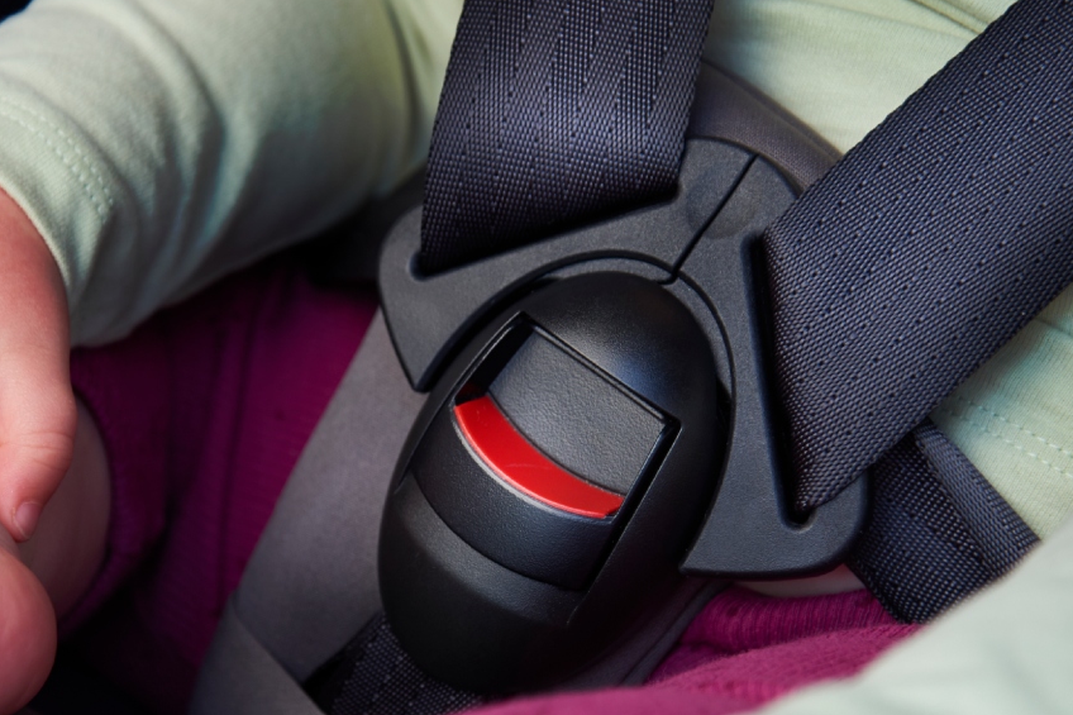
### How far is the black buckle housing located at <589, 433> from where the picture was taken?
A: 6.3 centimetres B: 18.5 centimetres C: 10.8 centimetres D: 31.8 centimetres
D

